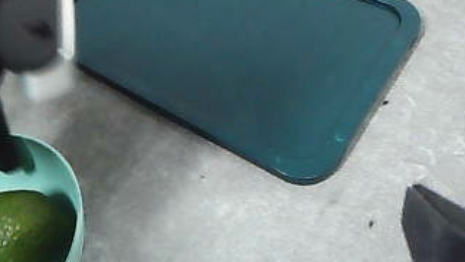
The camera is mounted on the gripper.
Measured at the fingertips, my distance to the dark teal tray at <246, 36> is 354 mm.
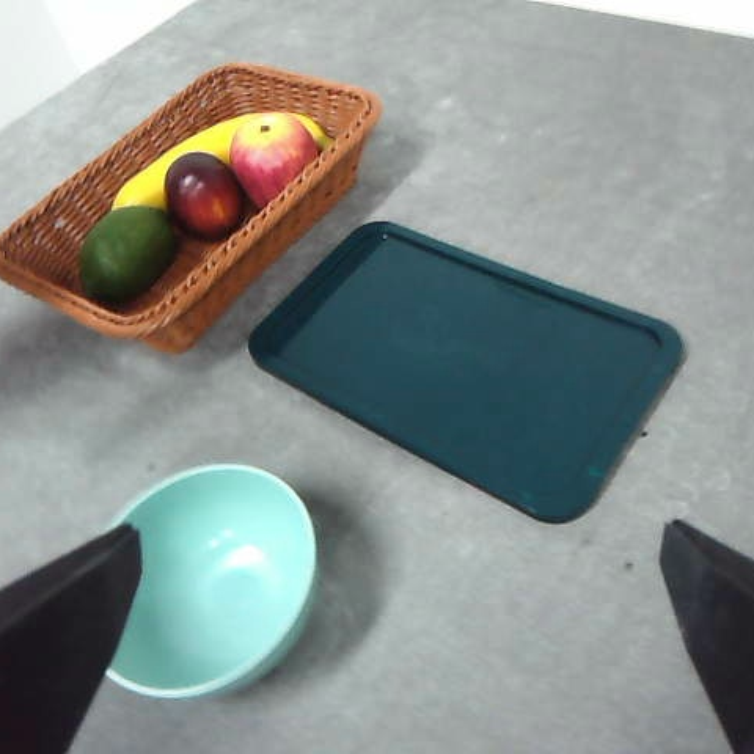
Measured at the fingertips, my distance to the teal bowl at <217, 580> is 309 mm.
